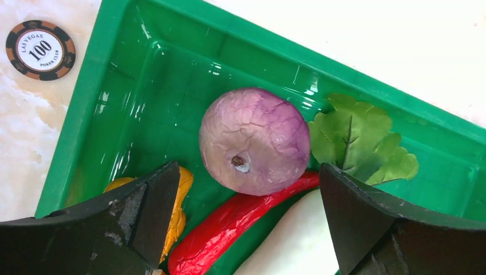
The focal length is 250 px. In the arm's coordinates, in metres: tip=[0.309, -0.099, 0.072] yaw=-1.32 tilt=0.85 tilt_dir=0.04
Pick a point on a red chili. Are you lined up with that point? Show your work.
Red chili: pixel (196, 253)
Going straight down, the gripper lands at: (247, 169)
Error right in the image ≈ -0.029 m
Error up in the image ≈ -0.065 m
Image right, in the arm's axes = (cos(yaw), sin(yaw)) = (cos(-1.32), sin(-1.32)) = (0.248, -0.969)
Image up, in the arm's axes = (-sin(yaw), cos(yaw)) = (0.969, 0.248)
Move = error right × image right + error up × image up = -0.029 × (0.248, -0.969) + (-0.065) × (0.969, 0.248) = (-0.070, 0.012) m
Target = tip + move = (0.309, -0.099) + (-0.070, 0.012) = (0.239, -0.087) m
Length of the move = √((-0.070)² + 0.012²) = 0.071 m
Lined up (within 0.02 m)? 0.071 ≥ 0.02, so no
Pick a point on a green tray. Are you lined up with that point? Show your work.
Green tray: pixel (174, 52)
Going straight down, the gripper lands at: (247, 169)
Error right in the image ≈ -0.044 m
Error up in the image ≈ 0.081 m
Image right, in the arm's axes = (cos(yaw), sin(yaw)) = (cos(-1.32), sin(-1.32)) = (0.248, -0.969)
Image up, in the arm's axes = (-sin(yaw), cos(yaw)) = (0.969, 0.248)
Move = error right × image right + error up × image up = -0.044 × (0.248, -0.969) + 0.081 × (0.969, 0.248) = (0.068, 0.063) m
Target = tip + move = (0.309, -0.099) + (0.068, 0.063) = (0.377, -0.036) m
Length of the move = √(0.068² + 0.063²) = 0.093 m
Lined up (within 0.02 m)? 0.093 ≥ 0.02, so no
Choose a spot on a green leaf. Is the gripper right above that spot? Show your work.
Green leaf: pixel (355, 143)
Going straight down, the gripper lands at: (247, 169)
Error right in the image ≈ 0.094 m
Error up in the image ≈ 0.013 m
Image right, in the arm's axes = (cos(yaw), sin(yaw)) = (cos(-1.32), sin(-1.32)) = (0.248, -0.969)
Image up, in the arm's axes = (-sin(yaw), cos(yaw)) = (0.969, 0.248)
Move = error right × image right + error up × image up = 0.094 × (0.248, -0.969) + 0.013 × (0.969, 0.248) = (0.036, -0.088) m
Target = tip + move = (0.309, -0.099) + (0.036, -0.088) = (0.345, -0.187) m
Length of the move = √(0.036² + (-0.088)²) = 0.095 m
Lined up (within 0.02 m)? 0.095 ≥ 0.02, so no
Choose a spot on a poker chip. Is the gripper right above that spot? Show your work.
Poker chip: pixel (39, 45)
Going straight down, the gripper lands at: (247, 169)
Error right in the image ≈ -0.133 m
Error up in the image ≈ 0.081 m
Image right, in the arm's axes = (cos(yaw), sin(yaw)) = (cos(-1.32), sin(-1.32)) = (0.248, -0.969)
Image up, in the arm's axes = (-sin(yaw), cos(yaw)) = (0.969, 0.248)
Move = error right × image right + error up × image up = -0.133 × (0.248, -0.969) + 0.081 × (0.969, 0.248) = (0.046, 0.149) m
Target = tip + move = (0.309, -0.099) + (0.046, 0.149) = (0.355, 0.050) m
Length of the move = √(0.046² + 0.149²) = 0.156 m
Lined up (within 0.02 m)? 0.156 ≥ 0.02, so no
